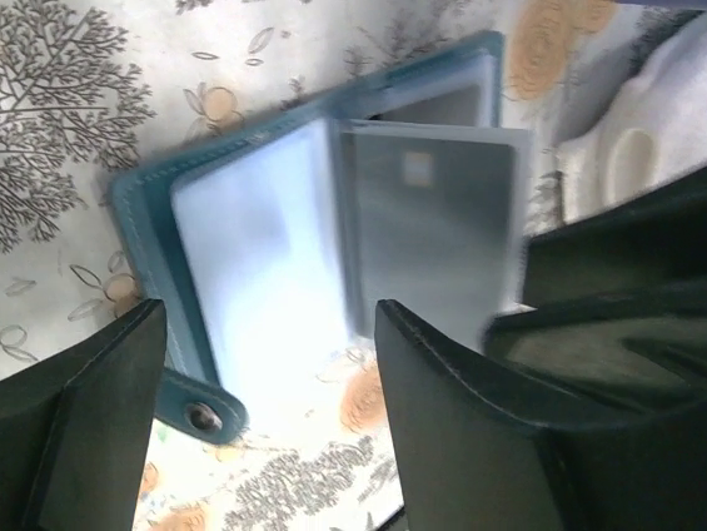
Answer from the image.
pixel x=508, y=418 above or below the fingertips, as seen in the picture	below
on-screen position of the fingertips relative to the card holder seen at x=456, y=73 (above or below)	below
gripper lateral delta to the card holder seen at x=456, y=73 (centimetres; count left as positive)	-7
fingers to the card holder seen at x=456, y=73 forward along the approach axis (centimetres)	9
